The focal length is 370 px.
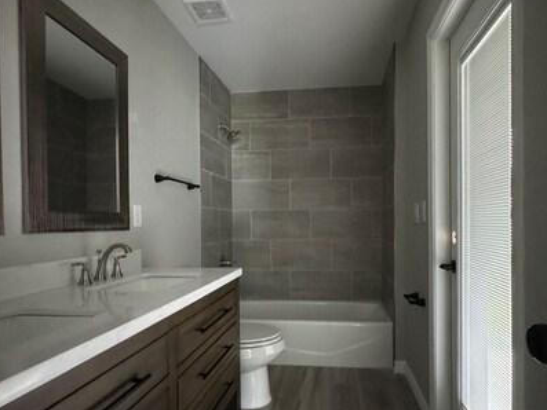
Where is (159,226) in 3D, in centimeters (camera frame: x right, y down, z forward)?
(-65, 13, 217)

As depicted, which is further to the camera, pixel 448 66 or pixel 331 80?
pixel 331 80

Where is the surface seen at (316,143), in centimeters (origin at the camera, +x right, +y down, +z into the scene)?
(42, -57, 353)

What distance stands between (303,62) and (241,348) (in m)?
2.21

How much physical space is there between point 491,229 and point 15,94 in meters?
1.68

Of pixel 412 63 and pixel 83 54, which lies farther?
pixel 412 63

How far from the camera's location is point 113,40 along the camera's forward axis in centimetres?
184

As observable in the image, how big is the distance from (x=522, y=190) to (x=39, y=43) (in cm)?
159

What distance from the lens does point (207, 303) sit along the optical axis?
1.38m

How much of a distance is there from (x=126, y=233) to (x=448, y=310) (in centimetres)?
162

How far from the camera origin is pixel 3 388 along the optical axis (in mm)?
542

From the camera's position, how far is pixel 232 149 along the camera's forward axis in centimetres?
365

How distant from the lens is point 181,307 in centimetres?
113

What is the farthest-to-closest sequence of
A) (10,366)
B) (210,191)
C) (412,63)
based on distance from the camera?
(210,191) > (412,63) > (10,366)

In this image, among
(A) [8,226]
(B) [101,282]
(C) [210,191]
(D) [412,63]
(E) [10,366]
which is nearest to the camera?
(E) [10,366]

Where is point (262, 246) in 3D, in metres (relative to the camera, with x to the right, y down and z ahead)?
(-0.10, 0.42, 3.60)

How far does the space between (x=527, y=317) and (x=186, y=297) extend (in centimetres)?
93

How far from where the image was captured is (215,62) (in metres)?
3.00

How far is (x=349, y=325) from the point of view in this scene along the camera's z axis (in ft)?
8.80

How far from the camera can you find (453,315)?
5.32 ft

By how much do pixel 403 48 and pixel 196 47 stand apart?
1.45m

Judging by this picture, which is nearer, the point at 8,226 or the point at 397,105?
the point at 8,226

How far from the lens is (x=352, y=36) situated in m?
2.55
